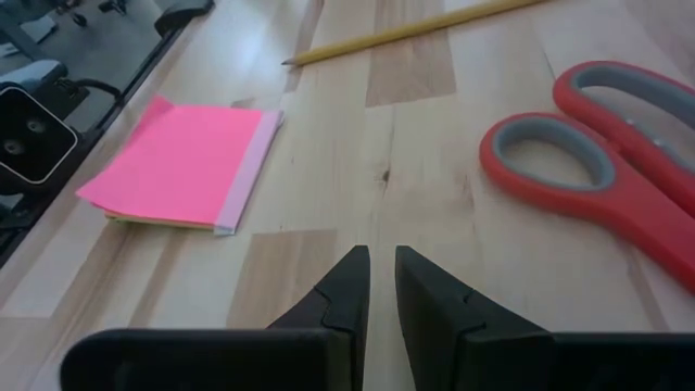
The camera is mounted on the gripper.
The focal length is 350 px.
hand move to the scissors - Right: 7.7 centimeters, then up: 1.7 centimeters, then forward: 0.1 centimeters.
